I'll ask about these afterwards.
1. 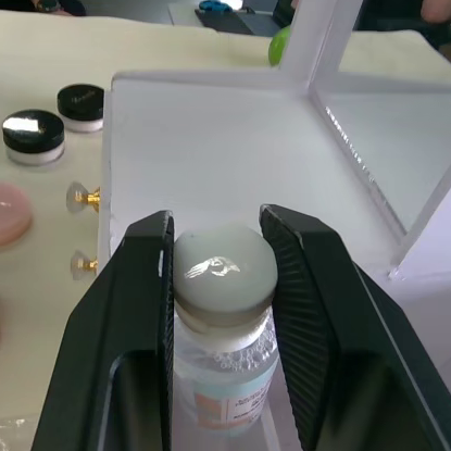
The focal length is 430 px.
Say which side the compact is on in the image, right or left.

Left

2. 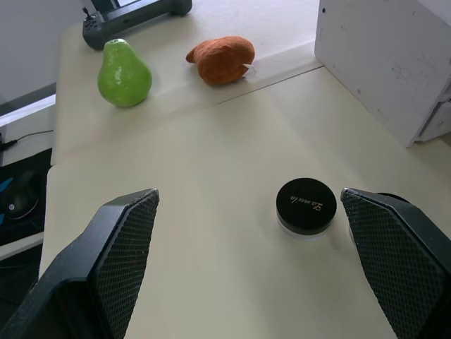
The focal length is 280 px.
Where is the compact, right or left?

Right

